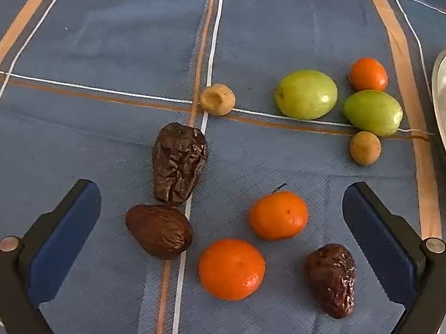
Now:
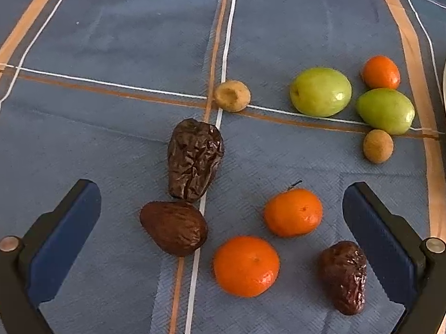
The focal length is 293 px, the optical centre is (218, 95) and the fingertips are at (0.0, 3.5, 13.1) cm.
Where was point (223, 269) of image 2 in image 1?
[208, 272]
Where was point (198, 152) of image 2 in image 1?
[182, 156]
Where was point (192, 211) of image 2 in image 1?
[177, 214]
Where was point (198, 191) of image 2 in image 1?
[183, 195]
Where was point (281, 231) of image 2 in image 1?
[266, 234]
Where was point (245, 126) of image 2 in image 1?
[231, 130]
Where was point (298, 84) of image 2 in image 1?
[283, 87]
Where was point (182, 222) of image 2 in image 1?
[166, 225]
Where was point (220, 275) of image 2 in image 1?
[205, 278]
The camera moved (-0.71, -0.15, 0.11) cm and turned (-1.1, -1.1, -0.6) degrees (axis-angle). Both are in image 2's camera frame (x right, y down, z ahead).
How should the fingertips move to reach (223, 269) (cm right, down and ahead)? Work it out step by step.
In image 1: (208, 272)
Lens distortion: too large to triangulate
Depth ≈ 14.5 cm
Right of the camera ≈ 0.3 cm
Down from the camera ≈ 9.9 cm
Offset = (right, down, depth) - fingertips = (0.3, 9.9, 14.5) - (0.0, 3.5, 13.1) = (0.3, 6.4, 1.4) cm
Between the fingers? no
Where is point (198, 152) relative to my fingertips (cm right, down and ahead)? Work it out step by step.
In image 1: (182, 156)
Lens distortion: small
Corrected for the turn = (182, 156) rotated by (1.1, 1.1, 0.6) degrees = (187, 150)
Shift in x = 187 - 198 = -11 px
Pixels from centre = 187 - 218 = -31 px
Depth = (focal length · move right - pixels from centre · move ahead) / shift = (293 · (-0.71) - (-31) · 0.11) / (-11) = (-208.03 - (-3.41)) / (-11) = -204.62 / (-11) = 18.6 cm
Right of the camera = (x - centre x) · depth / focal length = (198 - 218) · 18.6 / 293 = -1.3 cm
Down from the camera = (y - centre y) · depth / focal length = (152 - 95) · 18.6 / 293 = 3.6 cm
Offset = (right, down, depth) - fingertips = (-1.3, 3.6, 18.6) - (0.0, 3.5, 13.1) = (-1.3, 0.1, 5.5) cm
Between the fingers? no
